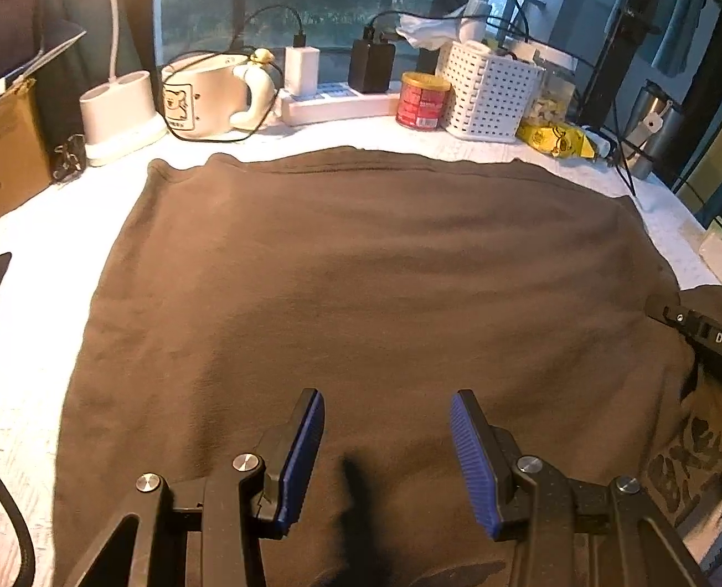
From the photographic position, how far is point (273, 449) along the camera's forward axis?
0.081 m

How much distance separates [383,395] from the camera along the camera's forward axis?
0.157m

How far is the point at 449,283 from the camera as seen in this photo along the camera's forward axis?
0.207 meters

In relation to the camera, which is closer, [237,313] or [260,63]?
[237,313]

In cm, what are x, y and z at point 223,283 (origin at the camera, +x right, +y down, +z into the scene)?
(-7.8, -0.6, 18.3)

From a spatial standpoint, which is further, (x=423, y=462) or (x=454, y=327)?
(x=454, y=327)

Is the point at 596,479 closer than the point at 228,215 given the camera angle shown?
Yes

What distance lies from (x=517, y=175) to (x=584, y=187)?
0.260ft

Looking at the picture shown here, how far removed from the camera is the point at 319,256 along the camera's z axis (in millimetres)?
206

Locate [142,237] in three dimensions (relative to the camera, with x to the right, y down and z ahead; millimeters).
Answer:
(-153, -40, 201)

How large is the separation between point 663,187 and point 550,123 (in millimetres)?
315

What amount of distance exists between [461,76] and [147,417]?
0.411 meters

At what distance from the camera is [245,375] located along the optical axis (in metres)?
0.149

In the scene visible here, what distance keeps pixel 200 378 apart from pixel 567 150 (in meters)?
0.469

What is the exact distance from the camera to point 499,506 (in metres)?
0.061

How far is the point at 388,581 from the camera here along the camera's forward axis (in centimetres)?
9.7

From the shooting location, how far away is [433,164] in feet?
0.943
